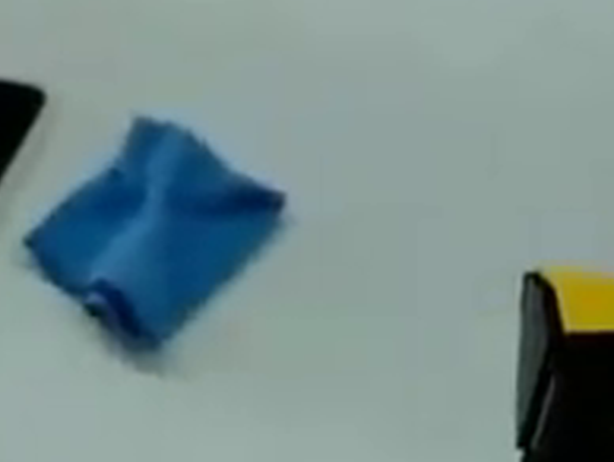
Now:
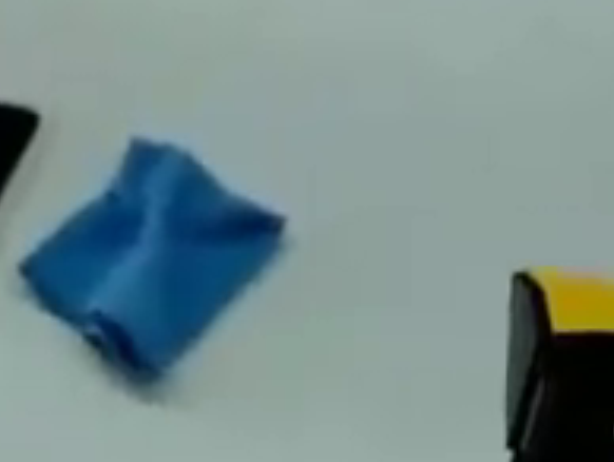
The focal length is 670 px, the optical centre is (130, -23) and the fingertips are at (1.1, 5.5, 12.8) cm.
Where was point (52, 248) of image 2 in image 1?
[55, 221]
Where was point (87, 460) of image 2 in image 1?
[86, 430]
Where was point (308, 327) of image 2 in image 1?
[307, 303]
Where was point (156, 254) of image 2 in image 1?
[158, 227]
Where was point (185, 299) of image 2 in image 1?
[186, 271]
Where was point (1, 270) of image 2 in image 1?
[5, 243]
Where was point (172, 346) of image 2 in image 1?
[173, 317]
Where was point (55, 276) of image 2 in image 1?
[58, 247]
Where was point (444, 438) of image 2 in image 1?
[445, 420]
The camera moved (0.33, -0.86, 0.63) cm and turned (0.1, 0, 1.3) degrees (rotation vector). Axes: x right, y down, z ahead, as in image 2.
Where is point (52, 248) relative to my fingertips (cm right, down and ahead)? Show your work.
Same point in image 1: (55, 221)
Lens distortion: too large to triangulate
Estimated depth ≈ 26.9 cm
Right of the camera ≈ -3.4 cm
Down from the camera ≈ 11.6 cm
From the fingertips = (right, down, depth) - fingertips = (-3.4, 11.6, 26.9) - (1.1, 5.5, 12.8) = (-4.5, 6.1, 14.1) cm
If I closed now, would that point be between the fingertips? no
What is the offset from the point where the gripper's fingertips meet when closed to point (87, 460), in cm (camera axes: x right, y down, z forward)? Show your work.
Same point in image 1: (86, 430)
Lens distortion: too large to triangulate
Estimated depth ≈ 19.4 cm
Right of the camera ≈ -1.6 cm
Down from the camera ≈ 17.3 cm
From the fingertips = (right, down, depth) - fingertips = (-1.6, 17.3, 19.4) - (1.1, 5.5, 12.8) = (-2.7, 11.8, 6.6) cm
If I closed now, would that point be between the fingertips? no
